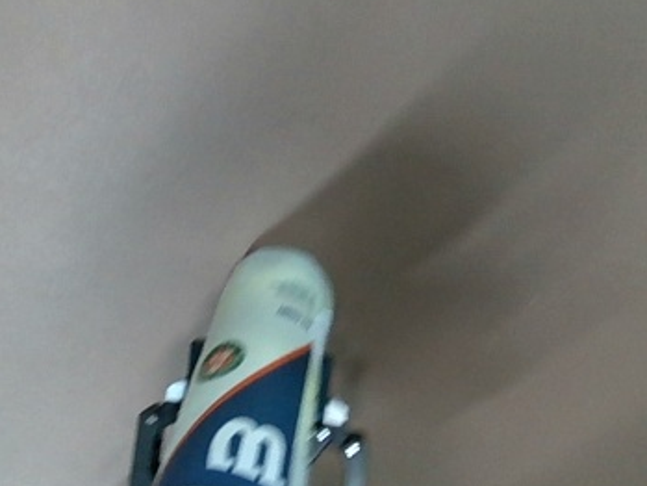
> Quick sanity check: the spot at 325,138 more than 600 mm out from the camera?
nope
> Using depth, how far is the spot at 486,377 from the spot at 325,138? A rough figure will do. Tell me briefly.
Measured point to point, the spot at 486,377 and the spot at 325,138 are 215 mm apart.
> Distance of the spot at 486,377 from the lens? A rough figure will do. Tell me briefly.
The distance between the lens and the spot at 486,377 is 519 mm.
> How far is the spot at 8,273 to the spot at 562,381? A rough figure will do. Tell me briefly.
The spot at 562,381 lies at a distance from the spot at 8,273 of about 402 mm.
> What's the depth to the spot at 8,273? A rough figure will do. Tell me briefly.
From the viewpoint of this photo, the spot at 8,273 is 497 mm away.
